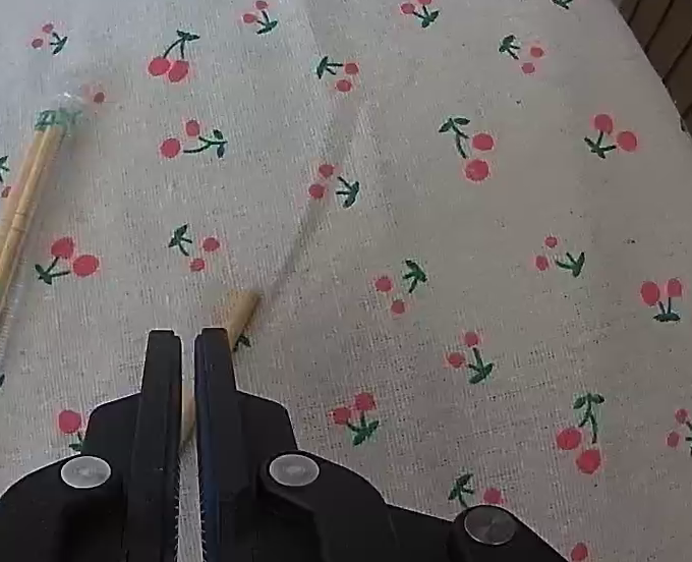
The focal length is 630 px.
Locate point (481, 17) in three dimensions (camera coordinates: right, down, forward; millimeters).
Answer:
(43, -74, 170)

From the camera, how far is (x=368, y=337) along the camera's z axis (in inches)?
5.94

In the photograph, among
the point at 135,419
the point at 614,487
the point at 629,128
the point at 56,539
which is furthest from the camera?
the point at 629,128

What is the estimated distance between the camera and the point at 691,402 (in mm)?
145

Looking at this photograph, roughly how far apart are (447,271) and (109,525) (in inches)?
4.02

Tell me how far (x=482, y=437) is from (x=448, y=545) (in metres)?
0.067

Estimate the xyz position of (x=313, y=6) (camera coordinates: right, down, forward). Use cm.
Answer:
(-0.7, -8.0, 17.2)

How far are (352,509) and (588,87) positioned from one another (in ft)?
0.447

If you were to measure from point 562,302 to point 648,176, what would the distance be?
0.045 m

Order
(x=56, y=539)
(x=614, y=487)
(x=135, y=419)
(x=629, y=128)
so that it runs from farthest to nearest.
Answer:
(x=629, y=128) → (x=614, y=487) → (x=135, y=419) → (x=56, y=539)

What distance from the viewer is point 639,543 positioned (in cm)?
13.7

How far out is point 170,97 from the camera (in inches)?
6.51

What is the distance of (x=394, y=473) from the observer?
0.143 m

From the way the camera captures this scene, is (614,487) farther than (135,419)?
Yes

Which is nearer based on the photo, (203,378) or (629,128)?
(203,378)

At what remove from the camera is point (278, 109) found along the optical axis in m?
0.164

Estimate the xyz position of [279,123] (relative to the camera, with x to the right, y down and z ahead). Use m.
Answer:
(-0.017, -0.042, 0.163)

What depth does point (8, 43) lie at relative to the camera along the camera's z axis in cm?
17.0

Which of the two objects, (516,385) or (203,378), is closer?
(203,378)

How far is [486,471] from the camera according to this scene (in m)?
0.143

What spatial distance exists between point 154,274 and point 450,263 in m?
0.074

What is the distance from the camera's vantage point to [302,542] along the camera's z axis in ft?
0.258

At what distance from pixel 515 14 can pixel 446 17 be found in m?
0.022
